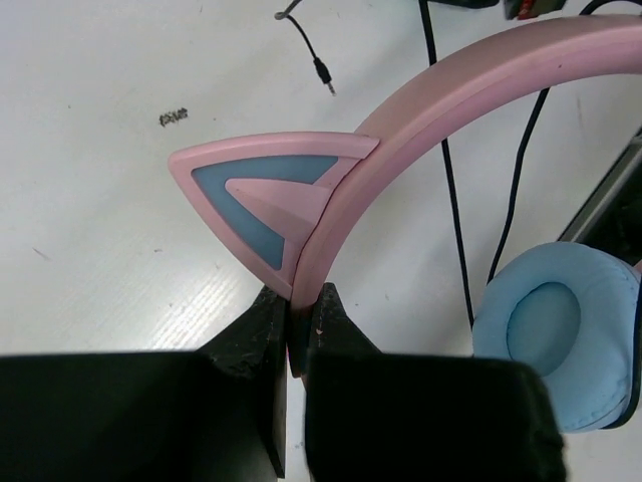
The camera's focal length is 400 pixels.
[request] I want to know how far point 599,211 is from point 399,183. [cm] Leave out the unit.
[reply] 23.3
[request] Estimate the camera's range to point 332,40. [cm] Leave out the unit.
[reply] 41.3
[request] What distance separates point 613,119 from the camera (cm)? Leave out the unit.
[reply] 45.7
[request] the depth at point 599,211 (cm)? Leave out the unit.
[reply] 43.6
[request] Which one is deeper in the image, point 534,150 or point 154,364?
[reply] point 534,150
[request] I need the actual distance from point 332,40 to point 154,364, not the on-screen one. [cm] Leave out the unit.
[reply] 44.2
[request] Camera distance of point 419,121 (cm)? Leave out the unit.
[reply] 9.8
[request] For this image, determine the depth of point 399,183. [cm] Leave out the unit.
[reply] 41.0
